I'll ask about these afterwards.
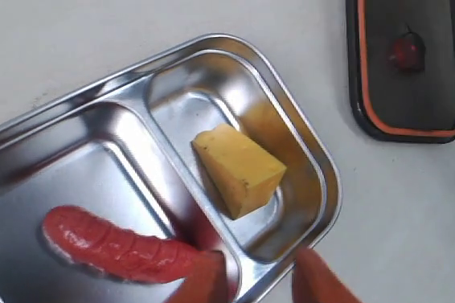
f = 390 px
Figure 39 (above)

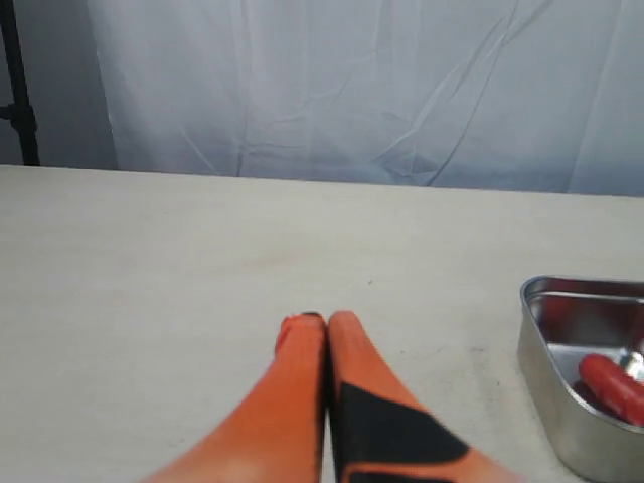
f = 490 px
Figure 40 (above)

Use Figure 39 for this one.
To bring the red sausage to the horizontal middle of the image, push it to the right.
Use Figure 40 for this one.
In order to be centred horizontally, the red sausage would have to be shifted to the left.
